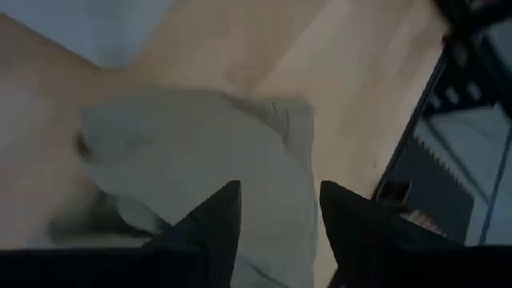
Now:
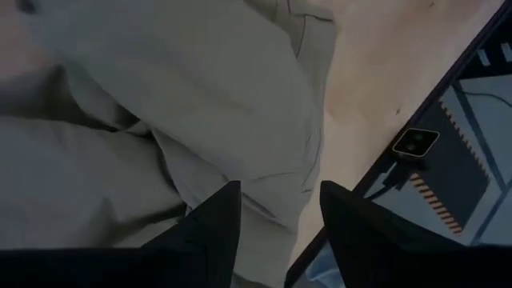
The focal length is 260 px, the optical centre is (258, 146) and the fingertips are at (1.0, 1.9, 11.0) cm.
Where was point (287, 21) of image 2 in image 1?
[275, 119]
